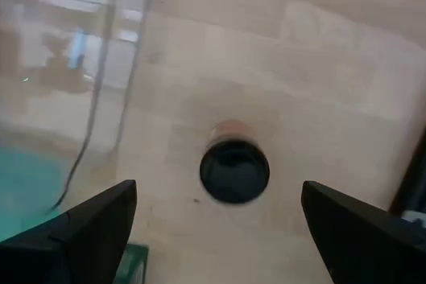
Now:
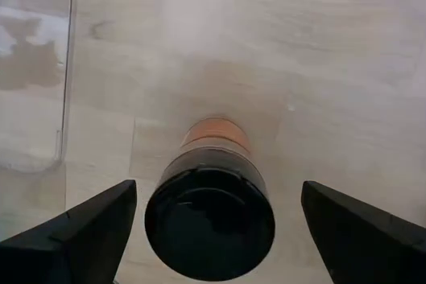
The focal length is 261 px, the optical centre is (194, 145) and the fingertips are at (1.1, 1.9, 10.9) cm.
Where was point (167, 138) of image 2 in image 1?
[193, 135]
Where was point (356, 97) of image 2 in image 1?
[328, 111]
